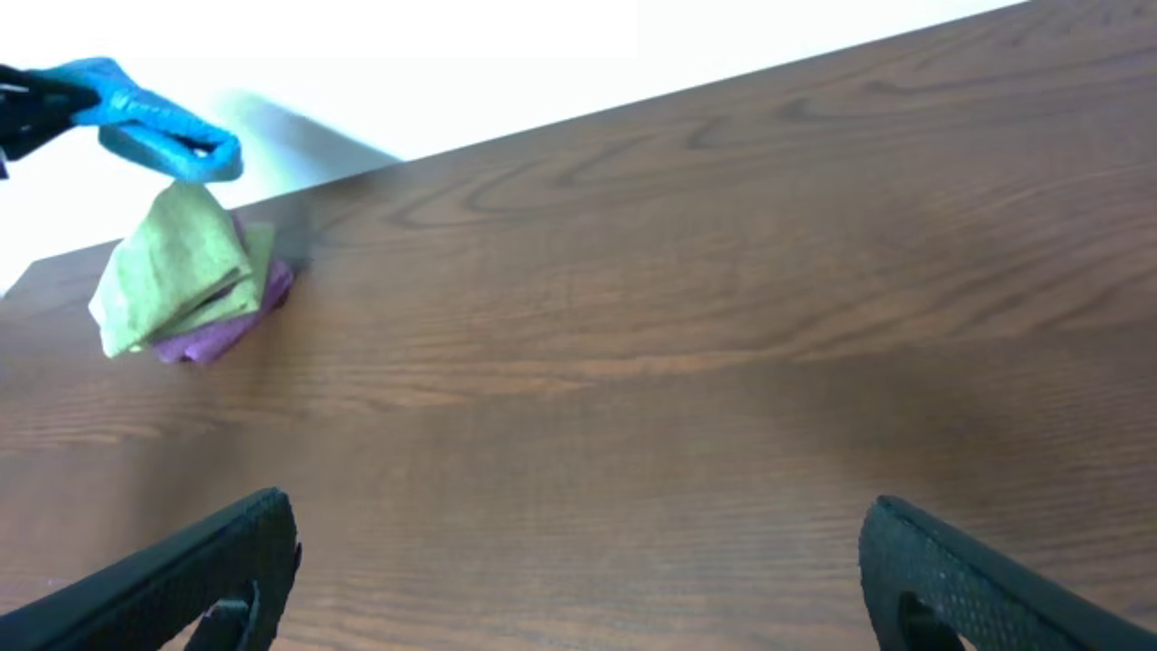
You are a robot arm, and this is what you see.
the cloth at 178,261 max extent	16 cm.
